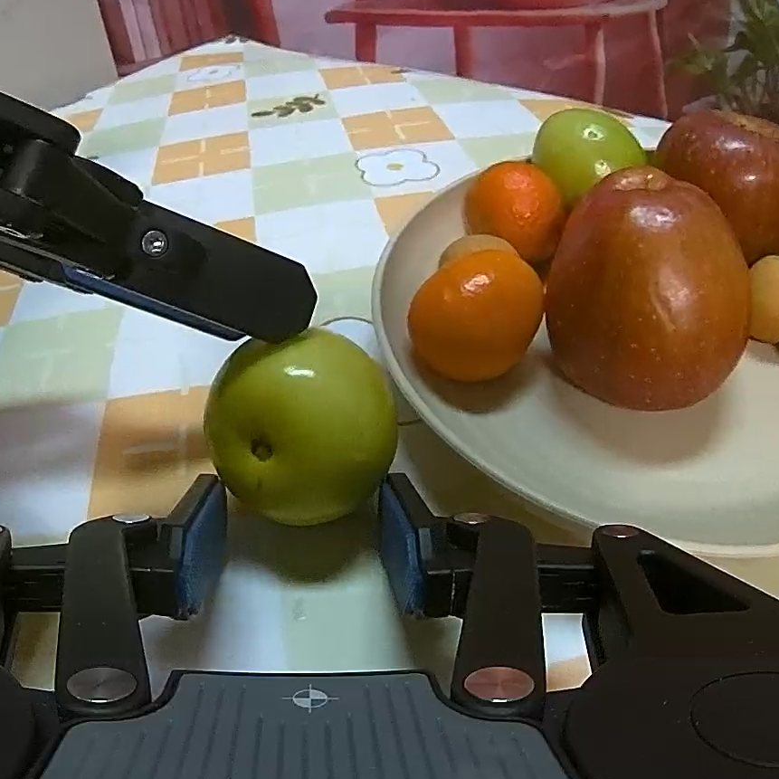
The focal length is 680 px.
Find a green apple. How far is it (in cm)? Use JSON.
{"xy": [299, 424], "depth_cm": 13.0}
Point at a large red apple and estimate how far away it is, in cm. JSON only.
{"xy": [647, 294], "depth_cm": 14.6}
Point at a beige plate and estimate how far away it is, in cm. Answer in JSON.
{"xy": [763, 470], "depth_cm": 15.1}
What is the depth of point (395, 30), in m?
0.781
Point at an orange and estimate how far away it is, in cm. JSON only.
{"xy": [476, 314], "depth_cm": 17.9}
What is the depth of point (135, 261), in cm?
12.4
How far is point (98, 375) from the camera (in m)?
0.234
